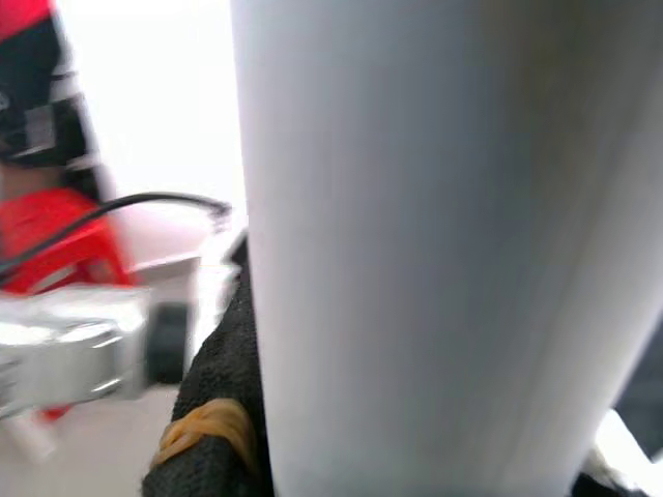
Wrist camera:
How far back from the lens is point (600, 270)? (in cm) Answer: roughly 4.9 cm
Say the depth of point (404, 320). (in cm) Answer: roughly 5.9 cm
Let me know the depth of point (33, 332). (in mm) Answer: roughly 186 mm
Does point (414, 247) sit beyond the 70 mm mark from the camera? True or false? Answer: false
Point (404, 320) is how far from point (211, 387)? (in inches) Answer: roughly 1.5 in
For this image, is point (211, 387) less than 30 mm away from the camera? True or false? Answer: false
